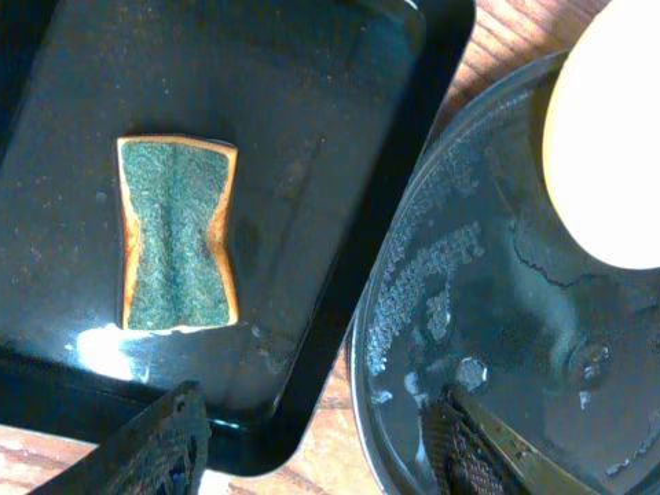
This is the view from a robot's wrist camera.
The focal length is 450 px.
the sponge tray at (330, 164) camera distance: 24.6 centimetres.
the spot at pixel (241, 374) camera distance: 24.8 centimetres.
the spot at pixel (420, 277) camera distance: 26.9 centimetres.
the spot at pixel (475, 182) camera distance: 27.1 centimetres.
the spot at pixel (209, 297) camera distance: 21.1 centimetres.
